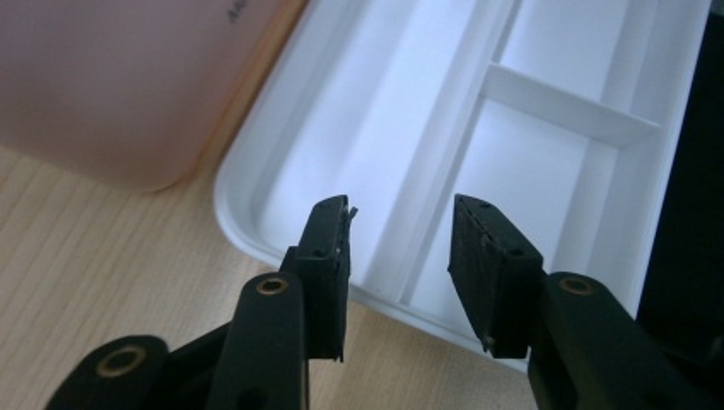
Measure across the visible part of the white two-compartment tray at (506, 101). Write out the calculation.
True span ≈ 18.2 cm
Edge pixels: (219, 175), (668, 175)
Span in pixels = 668 - 219 = 449 px
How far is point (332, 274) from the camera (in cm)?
7.4
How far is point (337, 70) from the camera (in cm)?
17.9
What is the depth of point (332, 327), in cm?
7.7
